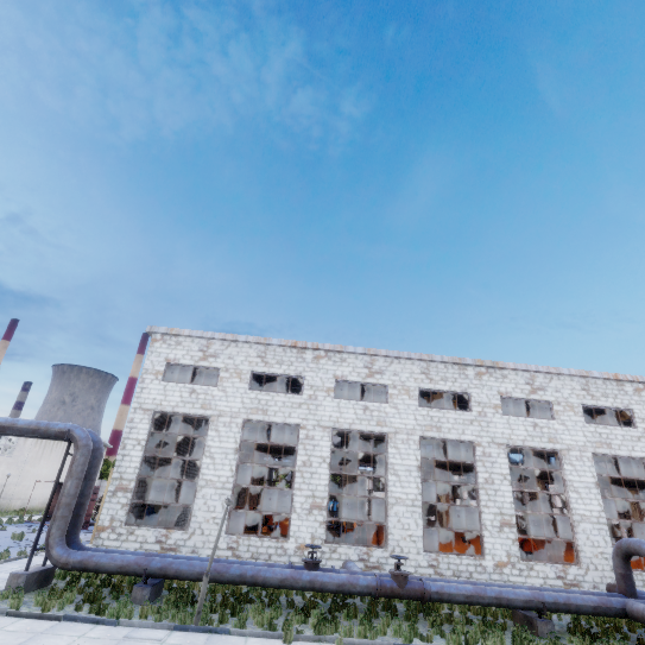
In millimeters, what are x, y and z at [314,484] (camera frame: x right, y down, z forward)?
(-423, 7818, 18083)

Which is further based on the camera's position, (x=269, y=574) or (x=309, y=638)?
(x=269, y=574)

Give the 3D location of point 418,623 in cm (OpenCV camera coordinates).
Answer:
(329, 1042, 1311)

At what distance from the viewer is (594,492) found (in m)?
19.1

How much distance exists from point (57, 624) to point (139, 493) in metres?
10.9

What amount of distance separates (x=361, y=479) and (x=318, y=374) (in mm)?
45633

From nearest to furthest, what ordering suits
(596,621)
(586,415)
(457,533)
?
1. (596,621)
2. (457,533)
3. (586,415)

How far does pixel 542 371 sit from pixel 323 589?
16.1 metres

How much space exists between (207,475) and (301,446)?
463cm

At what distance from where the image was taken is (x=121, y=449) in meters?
17.9

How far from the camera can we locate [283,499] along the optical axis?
243ft

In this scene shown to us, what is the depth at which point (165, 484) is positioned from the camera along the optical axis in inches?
1073

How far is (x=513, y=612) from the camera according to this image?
1411 cm

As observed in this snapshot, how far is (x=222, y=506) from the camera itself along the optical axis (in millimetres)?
17318

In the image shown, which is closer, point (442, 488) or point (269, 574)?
point (269, 574)

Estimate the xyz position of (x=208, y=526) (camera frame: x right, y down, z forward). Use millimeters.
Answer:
(-5152, 9296, 16926)

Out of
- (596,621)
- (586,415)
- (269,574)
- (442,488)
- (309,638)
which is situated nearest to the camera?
(309,638)

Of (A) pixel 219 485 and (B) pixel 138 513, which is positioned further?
(B) pixel 138 513

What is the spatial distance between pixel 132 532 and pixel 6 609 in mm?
6689

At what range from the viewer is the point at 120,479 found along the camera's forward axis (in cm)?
1741

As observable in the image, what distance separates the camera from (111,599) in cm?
1224

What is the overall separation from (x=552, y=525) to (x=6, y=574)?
4143 centimetres

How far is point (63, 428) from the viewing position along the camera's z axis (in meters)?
14.0
